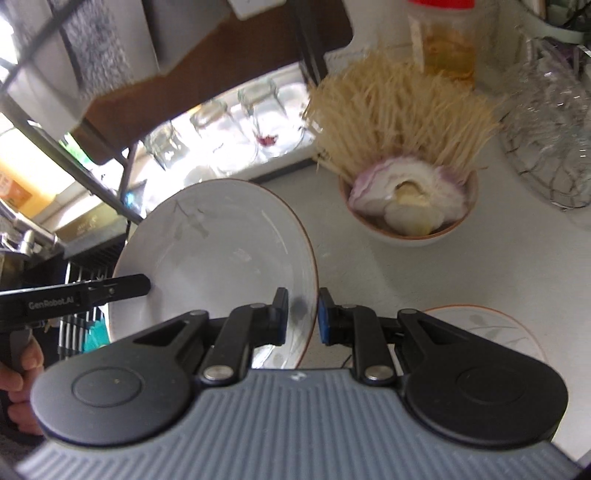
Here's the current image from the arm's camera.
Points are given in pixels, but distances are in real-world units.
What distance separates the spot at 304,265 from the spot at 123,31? About 232 millimetres
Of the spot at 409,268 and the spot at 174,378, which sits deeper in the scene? The spot at 409,268
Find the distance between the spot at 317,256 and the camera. About 270 millimetres
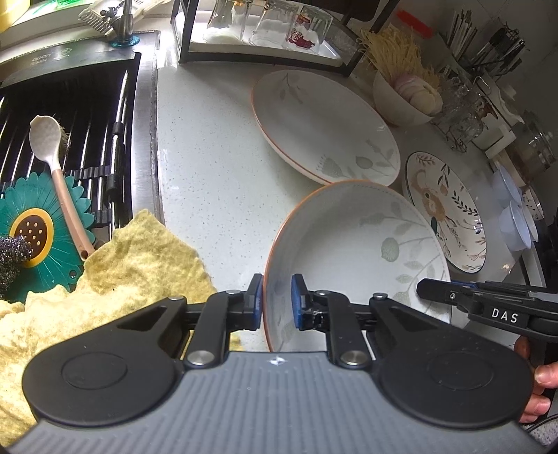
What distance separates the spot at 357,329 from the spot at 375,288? About 152 millimetres
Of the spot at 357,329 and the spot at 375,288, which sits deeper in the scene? The spot at 375,288
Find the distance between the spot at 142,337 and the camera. About 63 millimetres
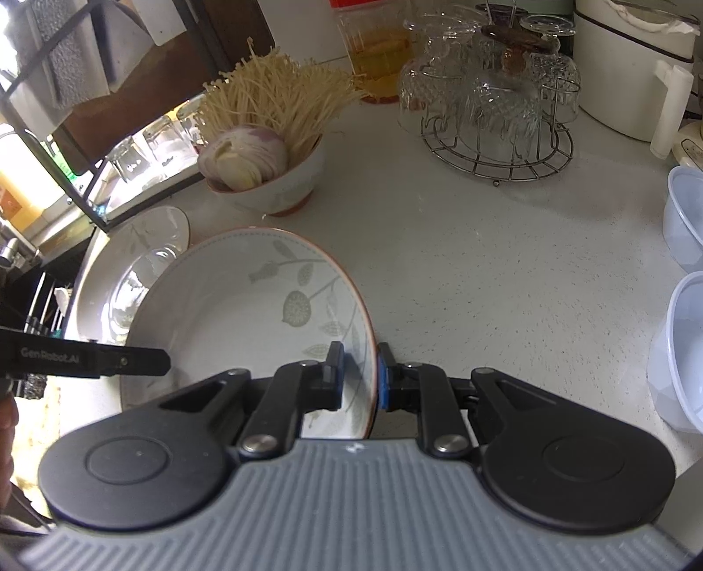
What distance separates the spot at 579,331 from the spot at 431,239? About 137 millimetres
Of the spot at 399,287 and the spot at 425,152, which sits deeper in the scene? The spot at 425,152
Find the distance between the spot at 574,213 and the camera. About 237 millimetres
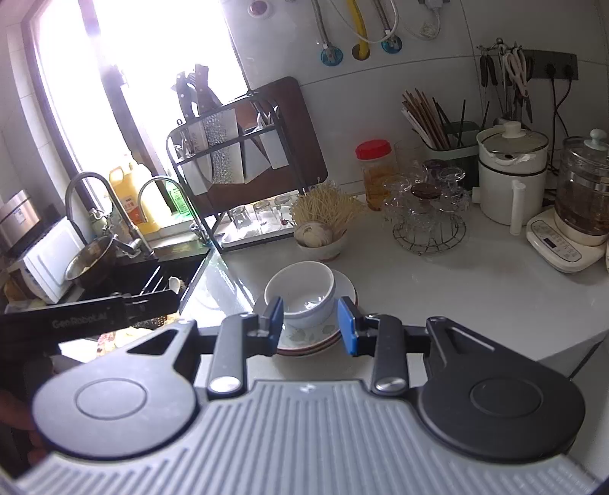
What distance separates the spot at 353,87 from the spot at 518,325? About 650 millimetres
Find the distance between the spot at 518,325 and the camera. About 341 millimetres
